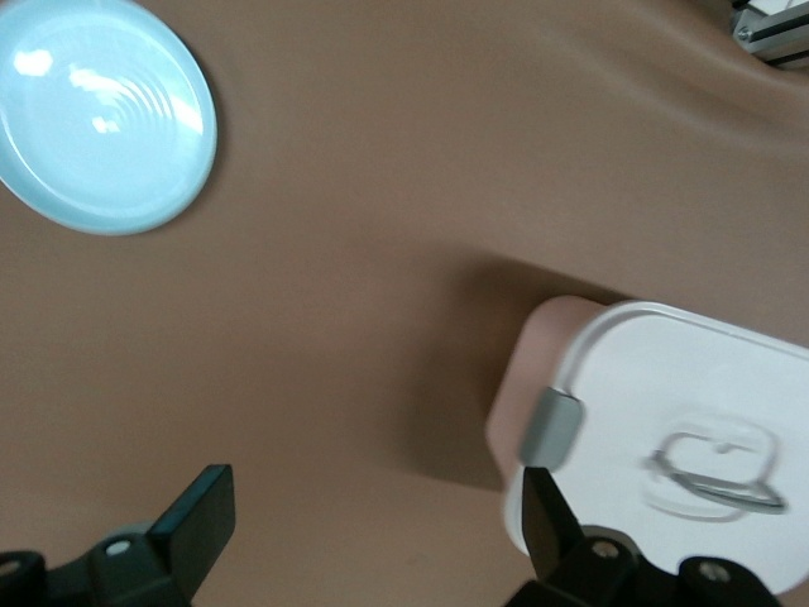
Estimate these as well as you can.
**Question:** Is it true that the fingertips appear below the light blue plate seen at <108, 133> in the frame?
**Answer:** yes

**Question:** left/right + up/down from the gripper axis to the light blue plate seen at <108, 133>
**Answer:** left: 24.2 cm, up: 18.7 cm

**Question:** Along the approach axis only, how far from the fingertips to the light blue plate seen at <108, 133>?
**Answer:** 26.0 cm

